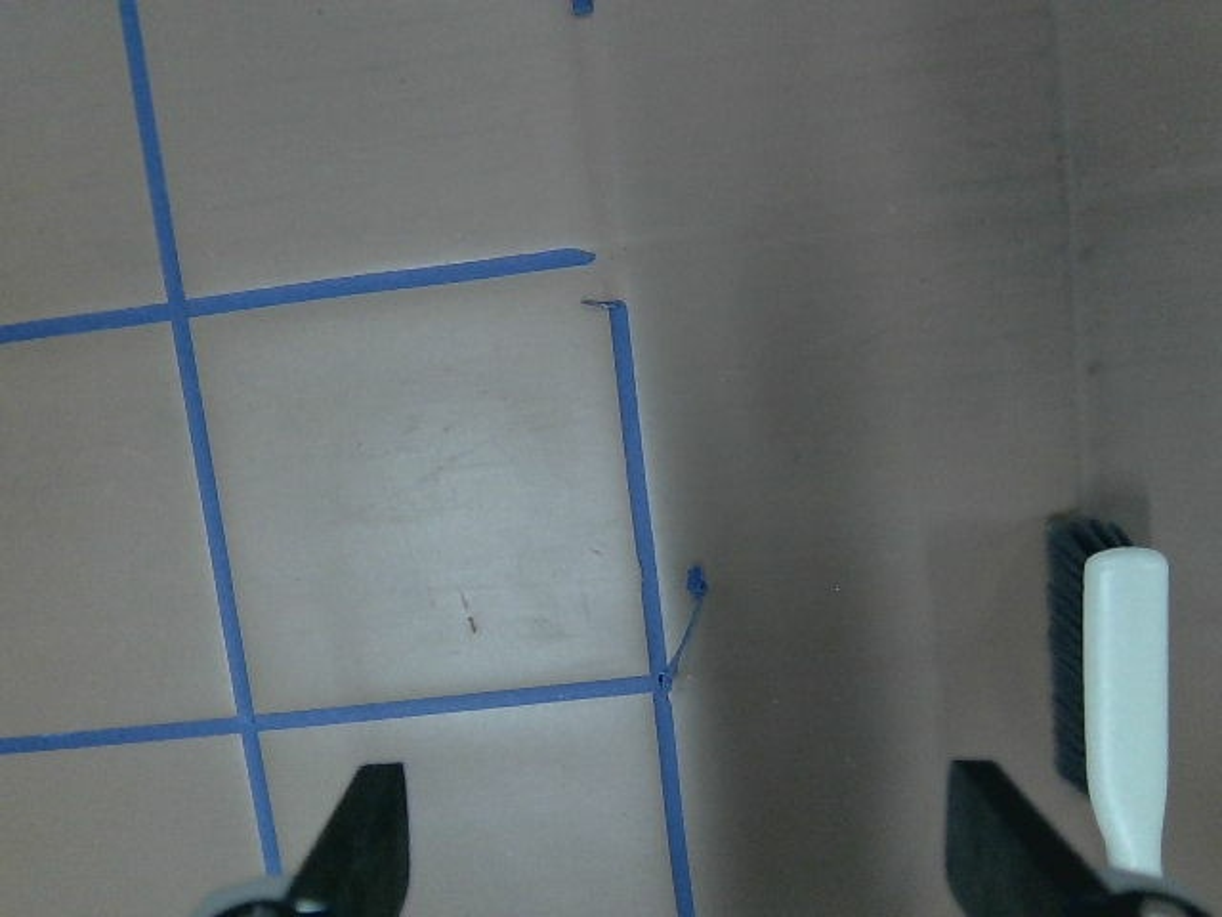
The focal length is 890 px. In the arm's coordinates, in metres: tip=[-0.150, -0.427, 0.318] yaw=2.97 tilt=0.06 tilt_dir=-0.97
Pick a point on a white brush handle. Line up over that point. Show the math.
White brush handle: at (1127, 577)
Where the gripper would land: (669, 524)
Error right in the picture ≈ 0.219 m
Error up in the picture ≈ -0.021 m
Picture right, in the arm's axes = (cos(yaw), sin(yaw)) = (cos(2.97), sin(2.97)) = (-0.985, 0.171)
Picture up, in the arm's axes = (-sin(yaw), cos(yaw)) = (-0.171, -0.985)
Move = error right * picture right + error up * picture up = 0.219 * (-0.985, 0.171) + (-0.021) * (-0.171, -0.985) = (-0.212, 0.058) m
Goal = tip + move = (-0.150, -0.427) + (-0.212, 0.058) = (-0.362, -0.369) m
Distance to move = sqrt((-0.212)^2 + 0.058^2) = 0.220 m
Lined up to begin with (within 0.02 m)? 0.220 >= 0.02, so no
